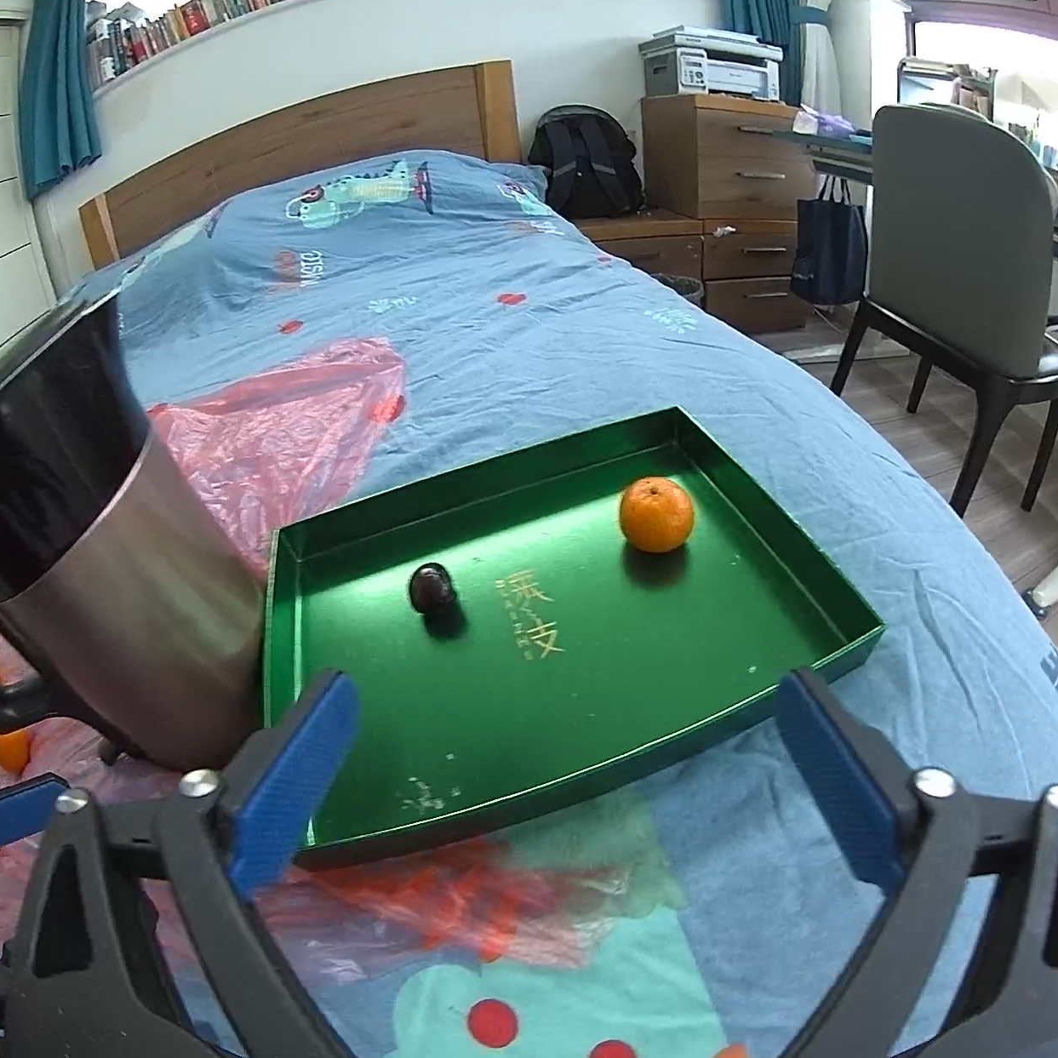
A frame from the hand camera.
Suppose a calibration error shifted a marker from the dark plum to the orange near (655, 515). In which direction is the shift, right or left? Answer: right
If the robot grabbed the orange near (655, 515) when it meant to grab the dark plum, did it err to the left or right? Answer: right
